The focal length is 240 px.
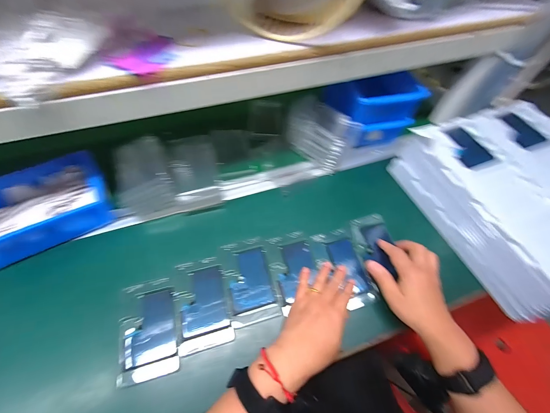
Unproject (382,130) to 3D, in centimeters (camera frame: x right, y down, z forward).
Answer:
(21.8, -15.4, 49.4)

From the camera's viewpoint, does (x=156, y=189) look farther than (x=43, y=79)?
Yes

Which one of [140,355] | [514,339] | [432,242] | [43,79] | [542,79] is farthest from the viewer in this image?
[542,79]

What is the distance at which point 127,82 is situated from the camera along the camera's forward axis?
10.72 inches

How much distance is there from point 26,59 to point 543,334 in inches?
41.96

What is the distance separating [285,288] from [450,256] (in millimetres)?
316

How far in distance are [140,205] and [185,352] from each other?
9.26 inches

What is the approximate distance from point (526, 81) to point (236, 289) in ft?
2.153

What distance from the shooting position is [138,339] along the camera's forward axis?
1.080ft

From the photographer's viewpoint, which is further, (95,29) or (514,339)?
(514,339)

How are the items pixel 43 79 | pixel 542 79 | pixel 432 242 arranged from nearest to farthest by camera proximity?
pixel 43 79, pixel 432 242, pixel 542 79

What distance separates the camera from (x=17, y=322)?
33.9 cm

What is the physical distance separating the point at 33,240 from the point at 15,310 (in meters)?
0.101

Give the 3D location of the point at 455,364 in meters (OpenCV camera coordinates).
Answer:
(0.216, 0.189, 0.293)

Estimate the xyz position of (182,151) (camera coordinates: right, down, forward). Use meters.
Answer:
(-0.173, -0.102, 0.457)

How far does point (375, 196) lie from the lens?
519mm

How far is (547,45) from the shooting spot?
1.350ft

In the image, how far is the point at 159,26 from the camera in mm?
307

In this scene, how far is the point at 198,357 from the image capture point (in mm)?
329

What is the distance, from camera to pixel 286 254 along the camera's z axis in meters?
0.408

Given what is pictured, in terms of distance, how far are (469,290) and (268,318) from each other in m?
0.367

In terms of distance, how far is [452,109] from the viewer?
54.6cm
